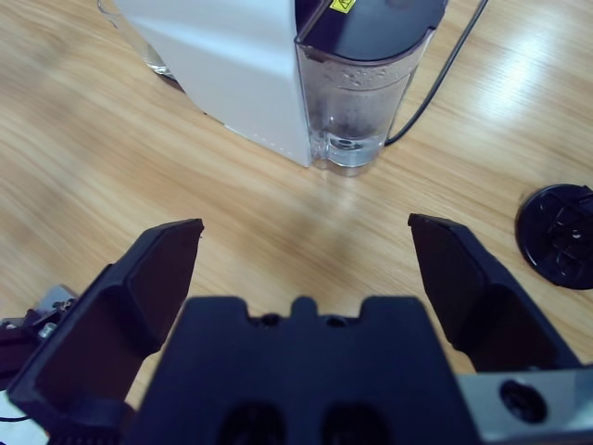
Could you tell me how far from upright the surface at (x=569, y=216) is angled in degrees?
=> 88°.
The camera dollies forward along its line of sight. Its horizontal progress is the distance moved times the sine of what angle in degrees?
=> 16°.
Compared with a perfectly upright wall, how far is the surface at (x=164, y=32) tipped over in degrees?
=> 5°.
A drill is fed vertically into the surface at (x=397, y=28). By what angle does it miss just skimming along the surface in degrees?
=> 89°.
